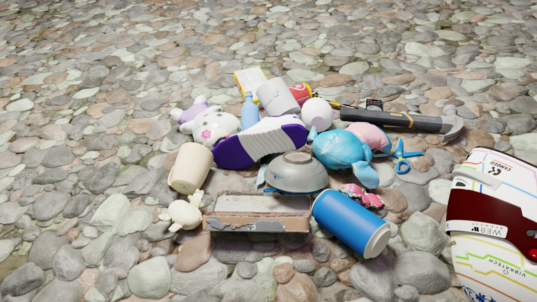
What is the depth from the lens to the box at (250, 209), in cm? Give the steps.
Edges: (202, 215), (309, 217)
Actual span across the view ≈ 22.6 cm
Span in pixels = √((309 - 202)² + (217 - 215)²) = 107 px
Focal length ≈ 380 px
Distance from the camera = focal length · actual span / span in pixels = 380 · 22.6 / 107 = 80.3 cm
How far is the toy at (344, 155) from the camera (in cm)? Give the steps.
Edges: (307, 141), (390, 141)
Actual span across the view ≈ 19.7 cm
Span in pixels = 390 - 307 = 83 px
Distance from the camera = focal length · actual span / span in pixels = 380 · 19.7 / 83 = 90.2 cm
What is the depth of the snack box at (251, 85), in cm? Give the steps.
Edges: (256, 66), (256, 104)
Actual span across the view ≈ 12.1 cm
Span in pixels = 104 - 66 = 38 px
Distance from the camera = focal length · actual span / span in pixels = 380 · 12.1 / 38 = 121.0 cm
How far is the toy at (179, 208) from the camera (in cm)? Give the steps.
Edges: (158, 217), (204, 193)
Actual span across the view ≈ 11.0 cm
Span in pixels = √((204 - 158)² + (217 - 193)²) = 52 px
Distance from the camera = focal length · actual span / span in pixels = 380 · 11.0 / 52 = 80.4 cm
